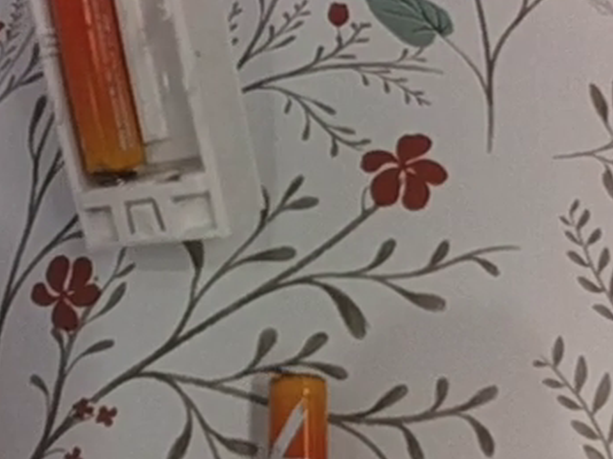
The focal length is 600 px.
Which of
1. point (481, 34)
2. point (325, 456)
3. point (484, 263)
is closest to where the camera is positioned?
point (325, 456)

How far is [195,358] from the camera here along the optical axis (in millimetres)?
112

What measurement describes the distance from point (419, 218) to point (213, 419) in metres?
0.057

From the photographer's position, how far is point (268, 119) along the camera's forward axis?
0.443 ft

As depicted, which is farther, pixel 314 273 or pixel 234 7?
pixel 234 7

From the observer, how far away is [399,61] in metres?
0.142

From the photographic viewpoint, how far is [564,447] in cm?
10.2

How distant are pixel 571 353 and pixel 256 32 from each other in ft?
0.345

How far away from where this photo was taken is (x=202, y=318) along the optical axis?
0.379ft

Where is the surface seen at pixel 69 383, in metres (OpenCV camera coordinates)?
(-0.046, 0.030, 0.110)

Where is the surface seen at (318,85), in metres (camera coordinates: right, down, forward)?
(0.003, -0.034, 0.139)

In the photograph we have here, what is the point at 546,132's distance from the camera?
0.132 m

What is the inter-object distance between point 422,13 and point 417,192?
54mm

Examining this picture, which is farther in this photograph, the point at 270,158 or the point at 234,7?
the point at 234,7

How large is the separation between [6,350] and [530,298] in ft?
0.352

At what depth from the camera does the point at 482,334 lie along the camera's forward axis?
0.368 feet

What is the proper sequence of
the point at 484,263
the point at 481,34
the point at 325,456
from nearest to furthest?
the point at 325,456, the point at 484,263, the point at 481,34

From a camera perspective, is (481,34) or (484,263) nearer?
(484,263)

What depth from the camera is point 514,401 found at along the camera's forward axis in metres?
0.106

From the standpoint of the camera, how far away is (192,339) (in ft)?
0.372

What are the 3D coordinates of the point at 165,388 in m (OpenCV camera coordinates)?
(-0.026, 0.030, 0.109)

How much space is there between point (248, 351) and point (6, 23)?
120 millimetres

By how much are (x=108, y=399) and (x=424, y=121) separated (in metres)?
0.090
